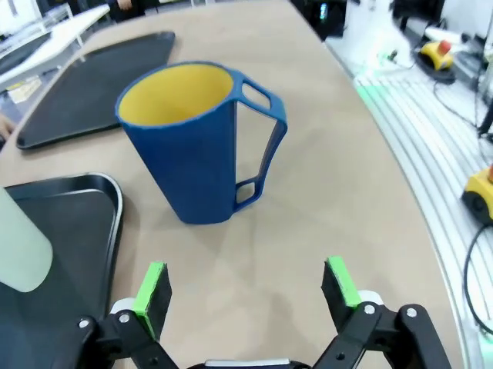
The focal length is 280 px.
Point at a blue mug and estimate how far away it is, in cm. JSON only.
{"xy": [188, 154], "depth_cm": 16.1}
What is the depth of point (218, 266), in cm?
21.6
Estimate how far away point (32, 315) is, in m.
0.18
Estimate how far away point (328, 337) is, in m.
0.17
